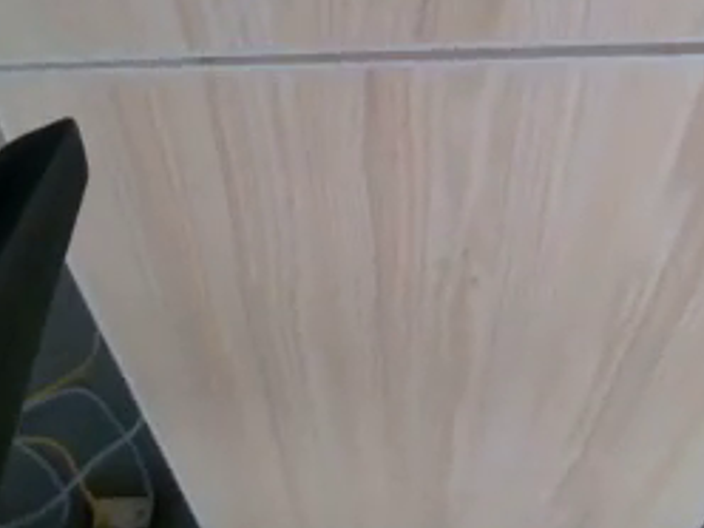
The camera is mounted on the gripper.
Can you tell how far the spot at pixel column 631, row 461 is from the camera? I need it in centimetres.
75.2cm
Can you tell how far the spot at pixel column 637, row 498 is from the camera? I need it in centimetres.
82.3cm
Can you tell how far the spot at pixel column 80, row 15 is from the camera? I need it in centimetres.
38.1cm
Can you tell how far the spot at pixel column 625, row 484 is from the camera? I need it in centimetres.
79.6cm
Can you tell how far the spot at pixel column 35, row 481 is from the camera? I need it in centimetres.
122.3cm
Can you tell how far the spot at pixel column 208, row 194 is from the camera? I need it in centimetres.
47.9cm
